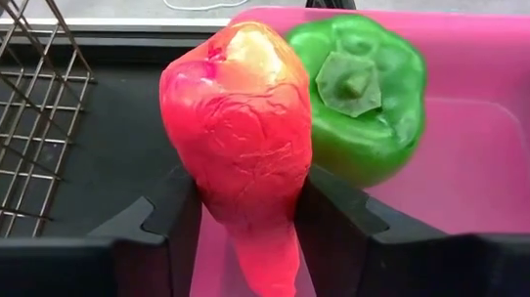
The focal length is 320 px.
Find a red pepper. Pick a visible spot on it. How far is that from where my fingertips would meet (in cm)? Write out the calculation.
Where the fingertips would meet: at (253, 174), depth ≈ 10.9 cm
Red pepper: at (234, 87), depth ≈ 7.3 cm
Ahead = object depth - fingertip depth = 7.3 - 10.9 = -3.6 cm
Right of the fingertips ≈ -0.8 cm
Down from the fingertips ≈ -2.6 cm
Distance = √(ahead² + right² + down²) = √((-3.6)² + (-0.8)² + (-2.6)²) = 4.5 cm
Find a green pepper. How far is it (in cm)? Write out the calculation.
Pixel: (364, 63)
Edges: (348, 14), (384, 180)
Size in pixels = √((384 - 348)² + (180 - 14)²) = 170 px
Real size ≈ 7.6 cm
Distance from the camera = focal length × real size / size in pixels = 320 × 7.6 / 170 = 14.3 cm
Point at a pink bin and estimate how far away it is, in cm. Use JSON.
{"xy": [463, 188], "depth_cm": 18.0}
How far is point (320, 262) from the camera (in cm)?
8.0
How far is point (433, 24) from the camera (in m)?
0.156
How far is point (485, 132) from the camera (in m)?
0.192
